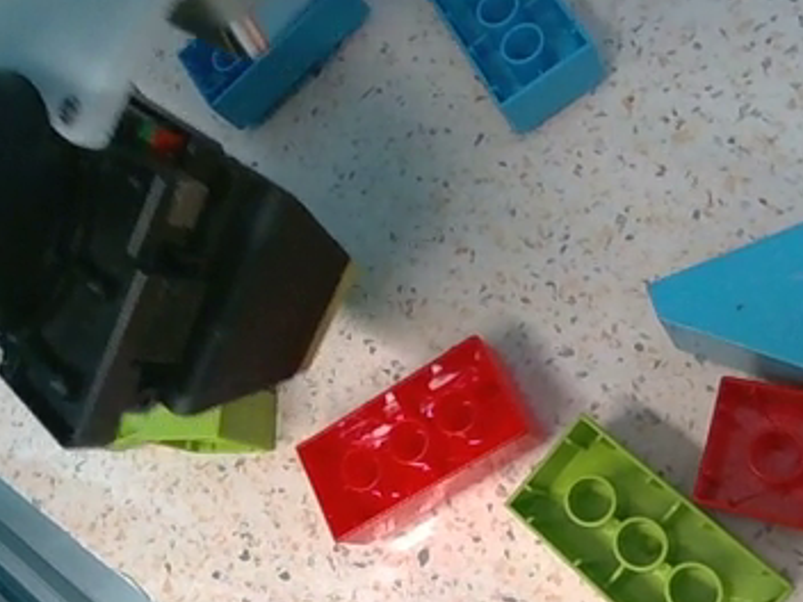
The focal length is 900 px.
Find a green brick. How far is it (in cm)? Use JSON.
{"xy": [621, 525], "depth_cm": 21.9}
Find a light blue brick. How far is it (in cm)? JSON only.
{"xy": [530, 51], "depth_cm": 26.8}
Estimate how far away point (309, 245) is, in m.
0.21
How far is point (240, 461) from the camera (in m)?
0.30
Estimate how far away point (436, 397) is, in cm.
24.9
